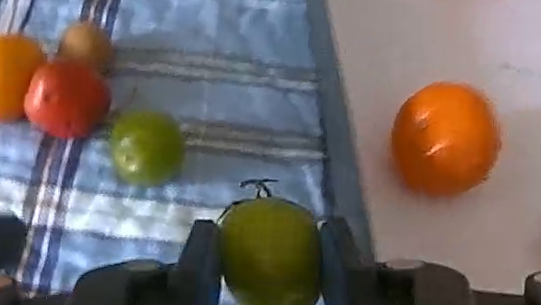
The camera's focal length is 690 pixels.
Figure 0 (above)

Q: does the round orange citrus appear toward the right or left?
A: right
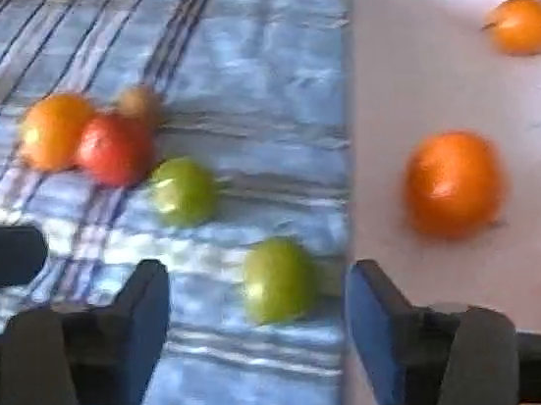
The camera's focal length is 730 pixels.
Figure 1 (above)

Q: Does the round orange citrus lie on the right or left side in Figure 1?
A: right
